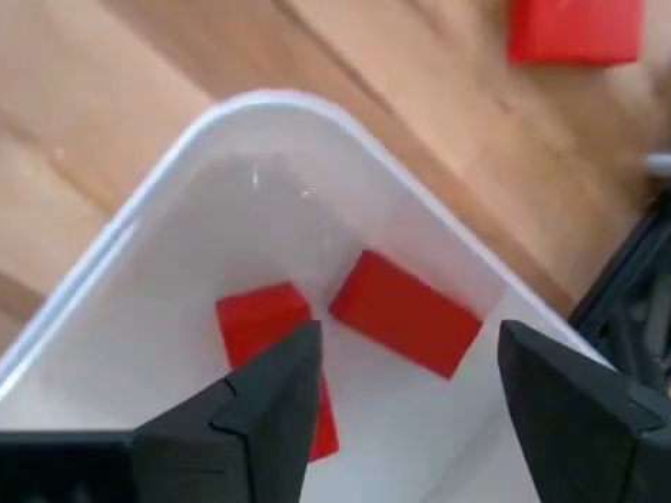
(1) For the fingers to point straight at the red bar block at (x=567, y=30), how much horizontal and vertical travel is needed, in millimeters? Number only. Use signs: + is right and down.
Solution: 72, -77
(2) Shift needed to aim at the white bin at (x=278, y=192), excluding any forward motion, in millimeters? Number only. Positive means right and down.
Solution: -46, -17
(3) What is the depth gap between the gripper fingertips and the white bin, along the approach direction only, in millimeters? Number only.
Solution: 79
